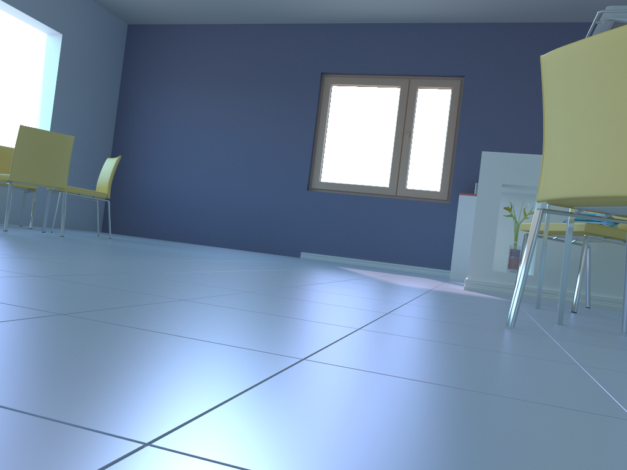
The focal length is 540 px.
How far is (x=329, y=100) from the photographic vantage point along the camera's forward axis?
5756mm

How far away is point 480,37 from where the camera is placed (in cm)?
529

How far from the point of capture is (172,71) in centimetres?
627

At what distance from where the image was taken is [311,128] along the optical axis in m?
5.74

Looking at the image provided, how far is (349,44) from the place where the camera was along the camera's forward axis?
5671 millimetres

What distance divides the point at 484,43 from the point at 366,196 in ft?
6.13

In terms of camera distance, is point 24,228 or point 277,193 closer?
point 24,228

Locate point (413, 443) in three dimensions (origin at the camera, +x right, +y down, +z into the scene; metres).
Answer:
(0.08, 0.17, 0.44)

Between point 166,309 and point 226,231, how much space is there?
5.01 meters

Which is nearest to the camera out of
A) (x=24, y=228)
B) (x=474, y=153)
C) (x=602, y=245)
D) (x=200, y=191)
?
(x=602, y=245)

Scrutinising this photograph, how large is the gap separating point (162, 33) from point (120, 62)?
618mm

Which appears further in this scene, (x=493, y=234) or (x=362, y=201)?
(x=362, y=201)

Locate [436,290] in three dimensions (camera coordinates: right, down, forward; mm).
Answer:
(615, 276, 2708)

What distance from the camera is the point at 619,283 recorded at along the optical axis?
9.42 feet

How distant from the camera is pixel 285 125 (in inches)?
230

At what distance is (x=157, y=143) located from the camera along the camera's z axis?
627 cm

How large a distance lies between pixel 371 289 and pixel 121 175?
16.2ft

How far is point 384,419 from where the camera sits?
19.6 inches

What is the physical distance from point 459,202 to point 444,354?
397 centimetres

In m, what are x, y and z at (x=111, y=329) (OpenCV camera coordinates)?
(-0.28, 0.13, 0.76)

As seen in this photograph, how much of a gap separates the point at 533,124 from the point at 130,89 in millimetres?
4492

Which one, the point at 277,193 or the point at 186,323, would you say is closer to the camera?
the point at 186,323

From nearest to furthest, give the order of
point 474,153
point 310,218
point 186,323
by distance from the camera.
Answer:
1. point 186,323
2. point 474,153
3. point 310,218
